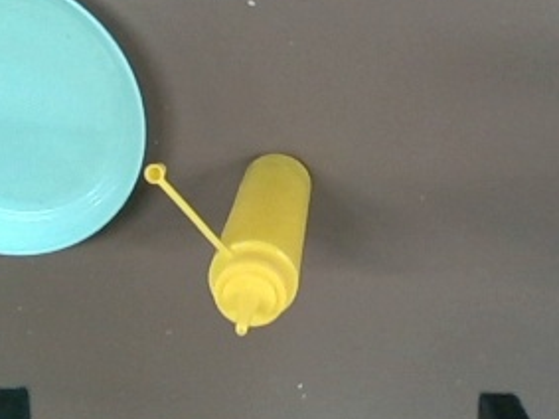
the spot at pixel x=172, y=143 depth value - 53.3 cm
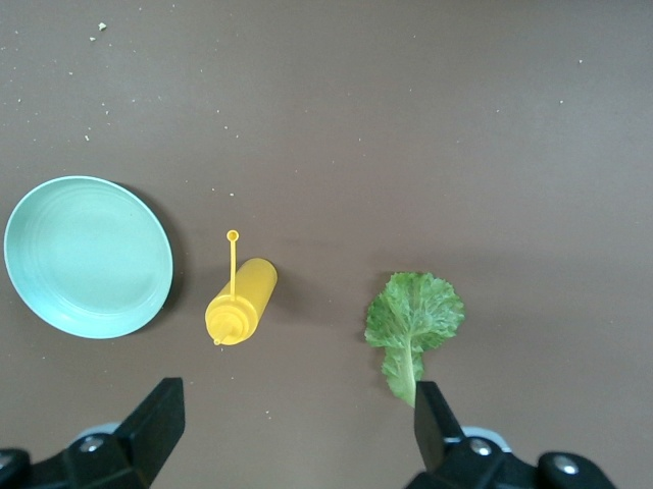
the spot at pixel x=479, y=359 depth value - 51.6 cm
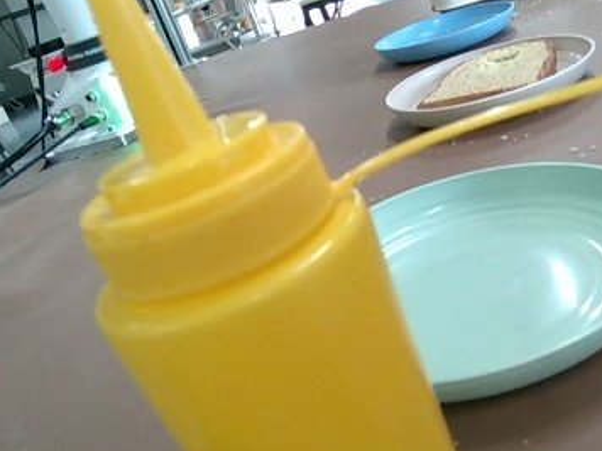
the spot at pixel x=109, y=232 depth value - 9.5 cm
